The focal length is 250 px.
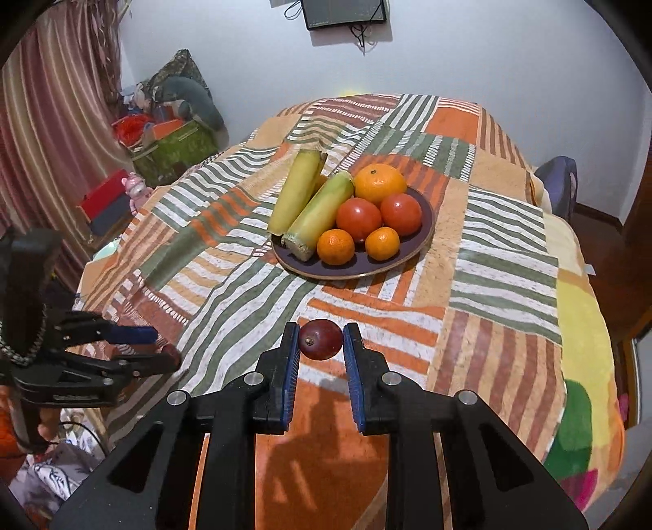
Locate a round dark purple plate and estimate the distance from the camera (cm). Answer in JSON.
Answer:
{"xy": [424, 228], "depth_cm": 24.9}

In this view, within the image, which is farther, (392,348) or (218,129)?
(218,129)

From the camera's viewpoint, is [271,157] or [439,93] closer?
[271,157]

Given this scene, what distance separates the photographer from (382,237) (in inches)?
8.97

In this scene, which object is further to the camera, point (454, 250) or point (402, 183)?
point (402, 183)

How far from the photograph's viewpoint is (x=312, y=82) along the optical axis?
3.550 feet

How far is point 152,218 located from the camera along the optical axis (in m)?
0.380

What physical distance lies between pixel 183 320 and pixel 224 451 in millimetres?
218

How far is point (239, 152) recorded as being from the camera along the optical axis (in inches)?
20.63

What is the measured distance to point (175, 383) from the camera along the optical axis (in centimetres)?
17.7

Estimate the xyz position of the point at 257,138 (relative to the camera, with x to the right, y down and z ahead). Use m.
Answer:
(-0.152, -0.328, 0.551)

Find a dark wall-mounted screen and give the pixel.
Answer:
(346, 12)

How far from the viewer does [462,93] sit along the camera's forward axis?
0.873 m

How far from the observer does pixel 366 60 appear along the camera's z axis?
0.915 meters

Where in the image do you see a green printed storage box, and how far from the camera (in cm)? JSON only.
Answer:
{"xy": [175, 150], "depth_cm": 120.3}

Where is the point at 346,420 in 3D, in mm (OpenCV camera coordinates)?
(18, 98, 142)

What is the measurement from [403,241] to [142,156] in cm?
166.4

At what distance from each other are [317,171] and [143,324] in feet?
0.854

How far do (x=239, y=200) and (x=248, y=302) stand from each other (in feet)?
0.716

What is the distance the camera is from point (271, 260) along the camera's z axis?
0.913 ft
